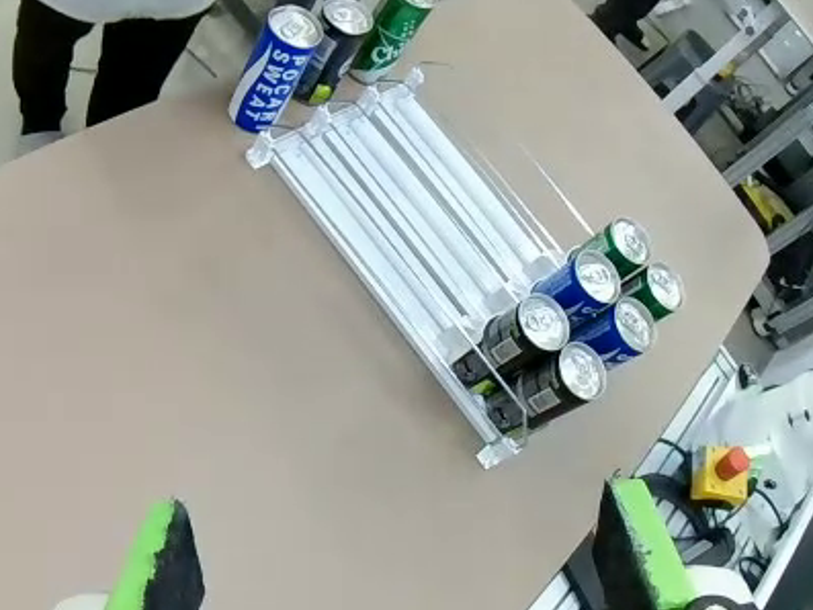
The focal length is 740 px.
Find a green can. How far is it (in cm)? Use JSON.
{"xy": [625, 244], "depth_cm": 66.2}
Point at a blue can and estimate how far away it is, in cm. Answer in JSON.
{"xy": [584, 285], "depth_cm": 62.2}
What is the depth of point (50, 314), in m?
0.565
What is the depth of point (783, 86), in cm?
317.8
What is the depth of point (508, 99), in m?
0.908
